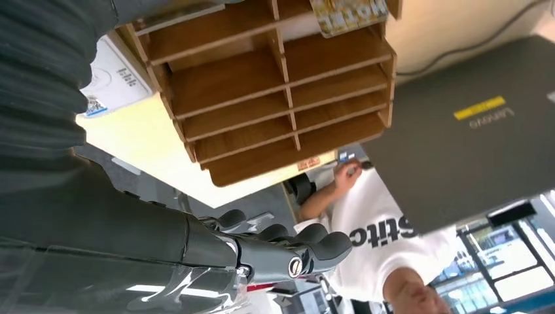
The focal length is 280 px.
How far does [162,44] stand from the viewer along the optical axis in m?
0.21

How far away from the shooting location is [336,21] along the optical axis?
20.7 cm

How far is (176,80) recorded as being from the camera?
10.10 inches

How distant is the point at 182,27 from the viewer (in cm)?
21.9

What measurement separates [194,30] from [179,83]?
55 millimetres

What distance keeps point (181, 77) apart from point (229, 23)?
0.237 ft

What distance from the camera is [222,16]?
0.22 meters

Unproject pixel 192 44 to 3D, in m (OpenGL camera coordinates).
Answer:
(-0.063, 0.087, -0.210)

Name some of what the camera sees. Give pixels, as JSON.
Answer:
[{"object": "organizer", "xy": [262, 85]}]

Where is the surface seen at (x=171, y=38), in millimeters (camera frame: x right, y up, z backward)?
(-80, 93, -214)

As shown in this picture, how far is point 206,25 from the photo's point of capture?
0.715 feet

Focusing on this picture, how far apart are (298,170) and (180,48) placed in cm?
52.1

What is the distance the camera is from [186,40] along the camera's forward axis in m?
0.21

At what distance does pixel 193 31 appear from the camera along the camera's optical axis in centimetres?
21.6

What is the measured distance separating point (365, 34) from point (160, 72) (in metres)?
0.19
